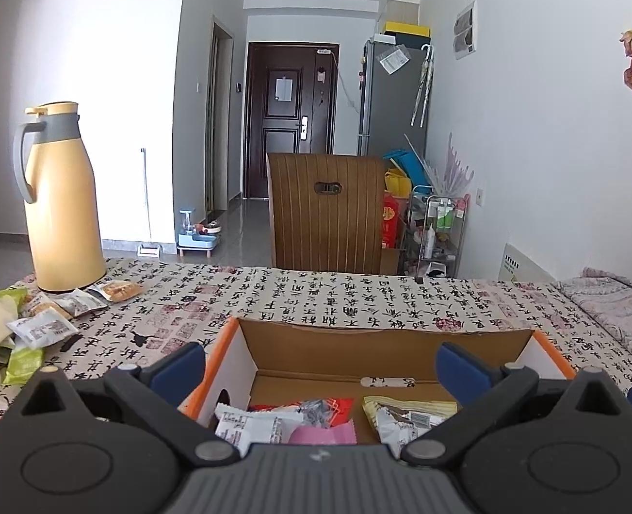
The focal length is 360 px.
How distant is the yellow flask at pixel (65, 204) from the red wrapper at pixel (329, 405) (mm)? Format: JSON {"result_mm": 491}
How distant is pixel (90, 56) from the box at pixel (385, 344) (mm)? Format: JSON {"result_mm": 3106}
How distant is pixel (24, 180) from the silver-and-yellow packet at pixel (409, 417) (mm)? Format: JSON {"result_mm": 590}
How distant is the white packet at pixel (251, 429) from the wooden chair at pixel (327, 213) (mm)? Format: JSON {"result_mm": 978}
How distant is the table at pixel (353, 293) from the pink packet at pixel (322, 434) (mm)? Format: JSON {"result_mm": 351}
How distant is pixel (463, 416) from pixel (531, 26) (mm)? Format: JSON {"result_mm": 1694}
